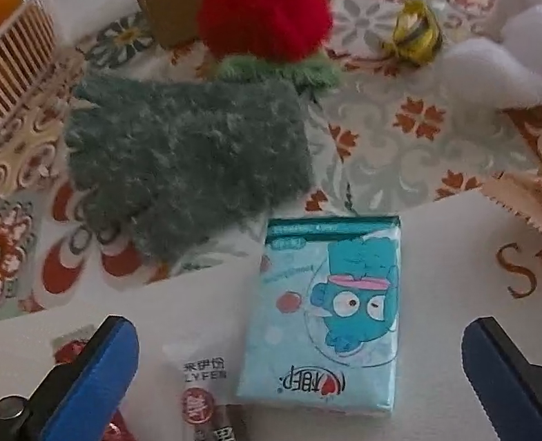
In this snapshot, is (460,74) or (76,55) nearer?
(460,74)

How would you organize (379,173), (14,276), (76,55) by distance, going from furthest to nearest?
(76,55), (14,276), (379,173)

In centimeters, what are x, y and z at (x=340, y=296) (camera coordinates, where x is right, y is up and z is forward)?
(2.3, -2.5, 13.8)

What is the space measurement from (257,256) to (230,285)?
17 millimetres

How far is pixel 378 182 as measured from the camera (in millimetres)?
191

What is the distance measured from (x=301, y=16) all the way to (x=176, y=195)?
113 millimetres

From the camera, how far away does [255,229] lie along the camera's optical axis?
0.642 ft

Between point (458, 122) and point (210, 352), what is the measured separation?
16.0 cm

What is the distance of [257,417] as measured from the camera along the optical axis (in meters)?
0.15

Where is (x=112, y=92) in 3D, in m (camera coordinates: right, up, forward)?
(-0.084, 0.066, 0.206)

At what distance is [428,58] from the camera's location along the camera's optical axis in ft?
0.72

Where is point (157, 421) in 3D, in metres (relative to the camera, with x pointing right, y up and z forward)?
(-0.048, -0.084, 0.159)

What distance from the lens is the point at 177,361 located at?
156 mm

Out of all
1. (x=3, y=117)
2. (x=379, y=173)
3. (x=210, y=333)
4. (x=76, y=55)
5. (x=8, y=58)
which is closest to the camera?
(x=210, y=333)

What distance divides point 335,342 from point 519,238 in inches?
3.66

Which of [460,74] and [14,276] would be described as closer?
[460,74]

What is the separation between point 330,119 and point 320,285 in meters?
0.11

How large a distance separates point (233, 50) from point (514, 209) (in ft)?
0.53

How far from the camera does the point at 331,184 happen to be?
19.8 centimetres

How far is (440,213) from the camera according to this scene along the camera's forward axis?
174 mm

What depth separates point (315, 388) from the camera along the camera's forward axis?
12.5 cm

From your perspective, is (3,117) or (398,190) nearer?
(398,190)

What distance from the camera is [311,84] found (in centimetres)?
23.1
